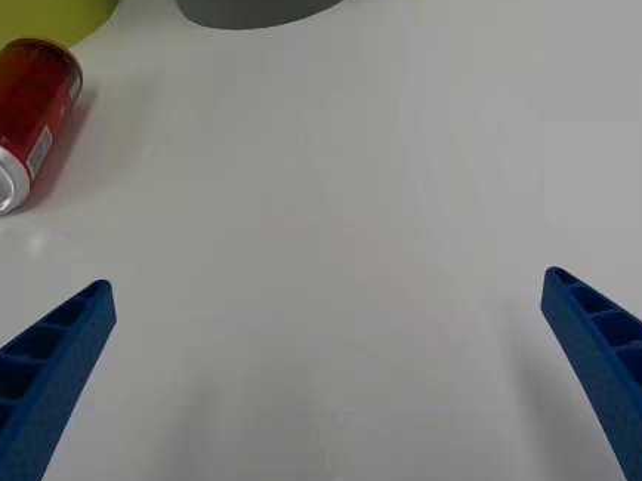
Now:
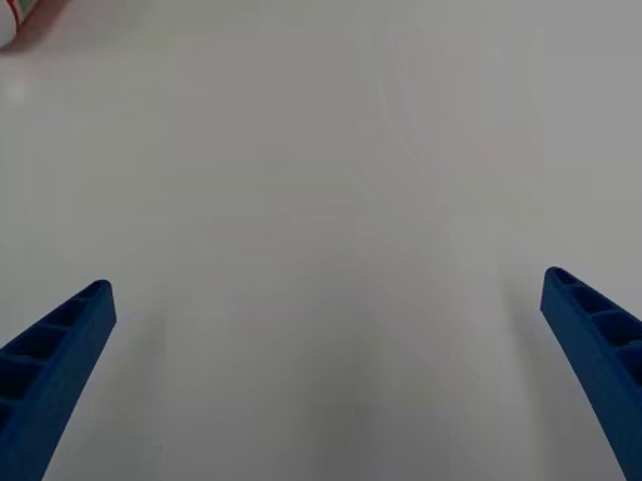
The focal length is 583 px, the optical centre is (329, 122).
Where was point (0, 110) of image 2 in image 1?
[26, 259]
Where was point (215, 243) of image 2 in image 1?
[244, 327]
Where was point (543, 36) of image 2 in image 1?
[482, 98]
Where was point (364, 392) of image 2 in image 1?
[404, 420]
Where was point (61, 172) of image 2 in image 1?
hidden
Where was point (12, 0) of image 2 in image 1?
[25, 161]
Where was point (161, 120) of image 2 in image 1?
[173, 236]
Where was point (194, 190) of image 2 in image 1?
[215, 287]
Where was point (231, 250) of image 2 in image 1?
[260, 330]
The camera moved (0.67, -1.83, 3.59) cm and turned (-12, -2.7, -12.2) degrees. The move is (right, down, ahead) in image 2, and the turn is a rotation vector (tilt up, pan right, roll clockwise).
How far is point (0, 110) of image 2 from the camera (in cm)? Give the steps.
In image 1: (26, 259)
Lens distortion: small
Without the rotation = (26, 259) rotated by (12, 2.7, 12.2) degrees = (56, 73)
Disparity in x = 56 - 0 = 56 px
Pixels from centre = 56 - 329 = -273 px
Depth = (focal length × move right - pixels from centre × move ahead) / disparity = (583 × 0.67 - (-273) × 3.59) / 56 = (390.61 - (-980.07)) / 56 = 1370.68 / 56 = 24.5 cm
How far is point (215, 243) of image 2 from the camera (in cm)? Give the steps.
In image 1: (244, 327)
Lens distortion: small
Without the rotation = (244, 327) rotated by (12, 2.7, 12.2) degrees = (248, 179)
Disparity in y = 179 - 243 = -64 px
Pixels from centre = 179 - 122 = 57 px
Depth = (focal length × move down - pixels from centre × move ahead) / disparity = (583 × (-1.83) - 57 × 3.59) / (-64) = (-1066.89 - 204.63) / (-64) = -1271.52 / (-64) = 19.9 cm
